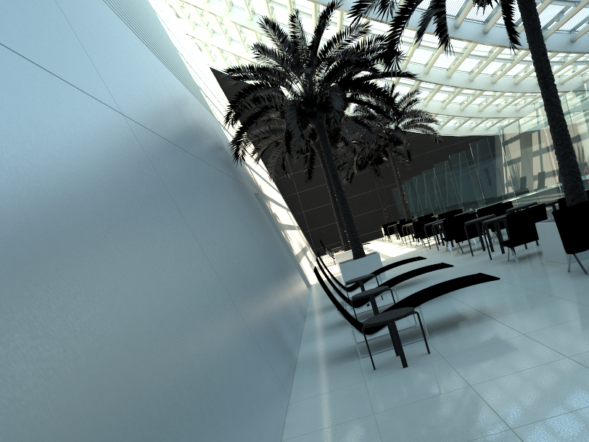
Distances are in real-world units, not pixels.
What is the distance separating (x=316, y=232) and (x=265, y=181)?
1214cm

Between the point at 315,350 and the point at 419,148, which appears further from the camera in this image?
the point at 419,148

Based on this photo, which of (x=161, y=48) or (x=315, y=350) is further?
(x=161, y=48)

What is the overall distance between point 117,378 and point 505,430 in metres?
2.46

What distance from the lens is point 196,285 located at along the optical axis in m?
5.36

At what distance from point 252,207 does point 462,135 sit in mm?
27793

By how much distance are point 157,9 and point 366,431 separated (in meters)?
19.7

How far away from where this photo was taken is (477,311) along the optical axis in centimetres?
789

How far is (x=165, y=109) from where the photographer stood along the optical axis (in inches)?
387

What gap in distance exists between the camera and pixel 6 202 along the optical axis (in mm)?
2876

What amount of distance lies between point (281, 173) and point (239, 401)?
3628 centimetres

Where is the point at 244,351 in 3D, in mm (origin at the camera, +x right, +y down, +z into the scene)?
(-454, 1180, 5653)

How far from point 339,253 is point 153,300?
1740 centimetres

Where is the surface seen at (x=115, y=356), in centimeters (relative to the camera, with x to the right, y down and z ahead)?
(-85, 64, 299)

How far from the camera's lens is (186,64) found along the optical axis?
20.3 meters

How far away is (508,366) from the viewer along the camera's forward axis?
5.20 metres

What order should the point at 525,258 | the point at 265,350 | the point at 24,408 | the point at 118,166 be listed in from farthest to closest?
the point at 525,258
the point at 265,350
the point at 118,166
the point at 24,408

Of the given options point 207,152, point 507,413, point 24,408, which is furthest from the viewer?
point 207,152

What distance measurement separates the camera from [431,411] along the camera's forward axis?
4637 mm

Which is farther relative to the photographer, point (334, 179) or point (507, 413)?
point (334, 179)

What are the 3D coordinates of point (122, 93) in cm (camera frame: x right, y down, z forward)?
(-183, -133, 712)

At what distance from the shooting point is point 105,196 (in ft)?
14.3

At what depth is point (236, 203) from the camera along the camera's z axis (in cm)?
1209
